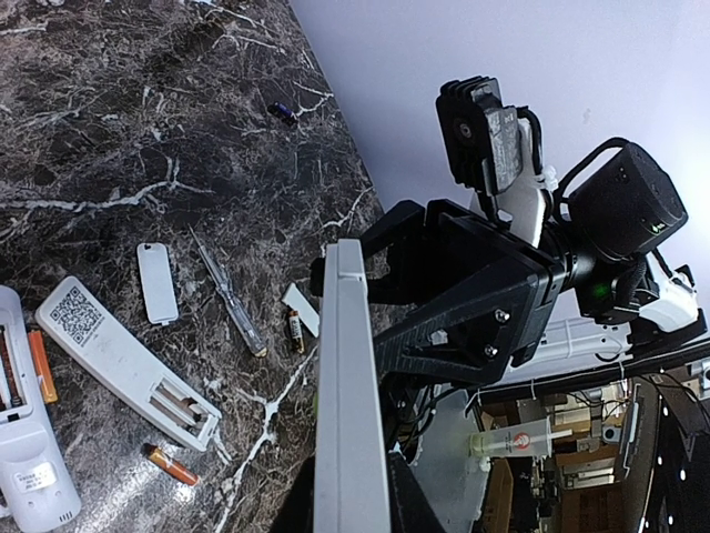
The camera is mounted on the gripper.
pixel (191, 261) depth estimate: 297 mm
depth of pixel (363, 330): 112 mm
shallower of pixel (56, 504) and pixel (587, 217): pixel (56, 504)
